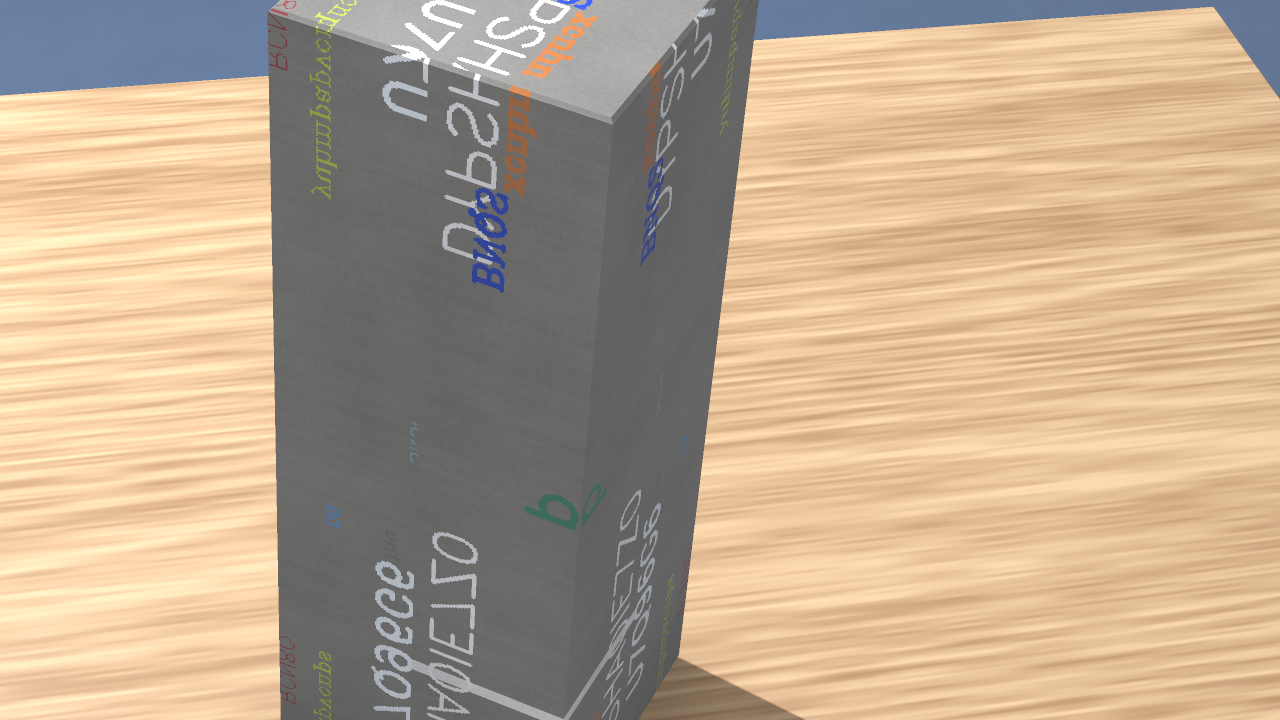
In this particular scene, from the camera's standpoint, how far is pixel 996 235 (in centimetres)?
80.1

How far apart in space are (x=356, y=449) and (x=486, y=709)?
7.1cm

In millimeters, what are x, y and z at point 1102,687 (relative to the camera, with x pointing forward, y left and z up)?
(662, -115, -81)

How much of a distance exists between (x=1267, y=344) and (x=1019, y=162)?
0.10 m

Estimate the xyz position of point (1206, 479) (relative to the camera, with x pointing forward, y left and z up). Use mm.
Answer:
(724, -154, -32)

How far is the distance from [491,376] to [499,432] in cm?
1.4

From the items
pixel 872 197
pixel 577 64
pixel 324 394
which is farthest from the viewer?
pixel 872 197

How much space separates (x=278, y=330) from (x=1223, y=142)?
40.5 centimetres

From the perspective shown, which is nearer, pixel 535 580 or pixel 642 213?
pixel 642 213

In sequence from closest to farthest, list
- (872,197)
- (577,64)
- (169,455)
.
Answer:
(577,64) < (169,455) < (872,197)

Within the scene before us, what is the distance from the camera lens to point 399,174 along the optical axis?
50.3cm

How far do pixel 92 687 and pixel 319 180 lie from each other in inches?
7.13

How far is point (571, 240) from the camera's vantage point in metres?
0.49

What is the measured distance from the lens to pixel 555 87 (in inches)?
18.92

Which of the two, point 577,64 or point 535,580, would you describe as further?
point 535,580

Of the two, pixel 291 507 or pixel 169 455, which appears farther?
pixel 169 455

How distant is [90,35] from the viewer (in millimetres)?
2014

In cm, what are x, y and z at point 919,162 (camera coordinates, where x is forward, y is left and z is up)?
(82.6, -8.7, 6.1)

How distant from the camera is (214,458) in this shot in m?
0.70

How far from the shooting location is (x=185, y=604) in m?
0.66

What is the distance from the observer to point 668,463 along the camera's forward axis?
0.59 meters

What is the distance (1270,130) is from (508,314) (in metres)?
0.42

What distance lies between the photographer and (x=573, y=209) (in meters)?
0.49
